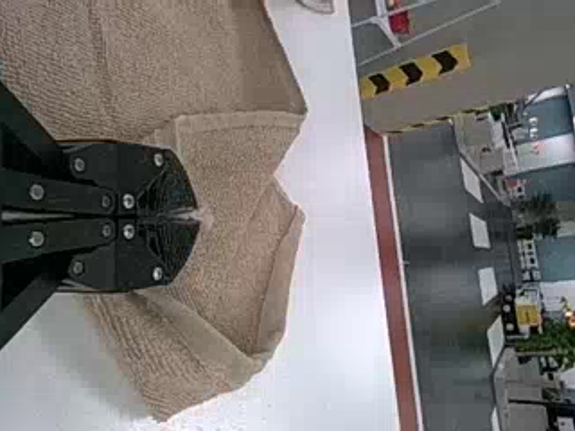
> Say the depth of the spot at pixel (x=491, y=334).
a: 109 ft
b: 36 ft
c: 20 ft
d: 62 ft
c
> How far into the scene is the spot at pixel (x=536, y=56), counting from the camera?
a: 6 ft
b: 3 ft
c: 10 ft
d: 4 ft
a
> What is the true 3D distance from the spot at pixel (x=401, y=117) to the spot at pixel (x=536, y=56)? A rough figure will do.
3 ft
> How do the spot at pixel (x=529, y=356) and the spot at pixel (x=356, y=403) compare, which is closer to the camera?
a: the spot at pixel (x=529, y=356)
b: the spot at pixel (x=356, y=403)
b
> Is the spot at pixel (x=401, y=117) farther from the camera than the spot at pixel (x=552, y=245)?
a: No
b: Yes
a
